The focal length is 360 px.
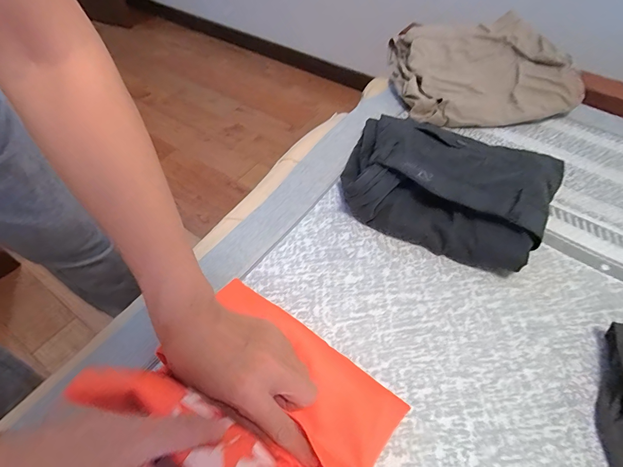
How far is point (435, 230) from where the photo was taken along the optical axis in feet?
1.367

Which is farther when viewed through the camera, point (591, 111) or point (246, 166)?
point (246, 166)

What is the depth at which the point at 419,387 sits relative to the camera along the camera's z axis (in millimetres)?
342

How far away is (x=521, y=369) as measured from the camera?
349mm

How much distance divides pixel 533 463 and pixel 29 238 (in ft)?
2.244

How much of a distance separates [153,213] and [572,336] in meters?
0.412

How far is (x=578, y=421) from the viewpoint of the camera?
1.046 feet

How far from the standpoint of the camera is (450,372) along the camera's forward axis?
34.9 centimetres

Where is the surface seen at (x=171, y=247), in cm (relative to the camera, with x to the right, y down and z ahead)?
(-11.0, 1.1, 28.2)

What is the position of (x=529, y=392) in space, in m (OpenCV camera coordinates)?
(0.202, 0.148, 0.335)

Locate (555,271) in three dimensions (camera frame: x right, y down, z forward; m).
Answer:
(0.276, 0.043, 0.406)

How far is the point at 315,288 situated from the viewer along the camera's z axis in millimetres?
407

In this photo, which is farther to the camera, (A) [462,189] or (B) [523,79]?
(B) [523,79]

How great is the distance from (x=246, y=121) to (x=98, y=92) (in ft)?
4.355

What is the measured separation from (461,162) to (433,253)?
4.59 inches

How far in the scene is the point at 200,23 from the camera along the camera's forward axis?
2014 millimetres

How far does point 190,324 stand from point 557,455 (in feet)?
1.069

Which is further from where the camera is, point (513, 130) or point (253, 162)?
point (253, 162)

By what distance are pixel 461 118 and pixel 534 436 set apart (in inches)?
17.01

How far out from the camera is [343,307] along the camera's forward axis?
15.44 inches

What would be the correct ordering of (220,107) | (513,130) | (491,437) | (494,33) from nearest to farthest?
(491,437)
(513,130)
(494,33)
(220,107)

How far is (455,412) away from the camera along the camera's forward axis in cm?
32.7

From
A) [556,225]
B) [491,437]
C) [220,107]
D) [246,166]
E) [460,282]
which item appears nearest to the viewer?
[491,437]
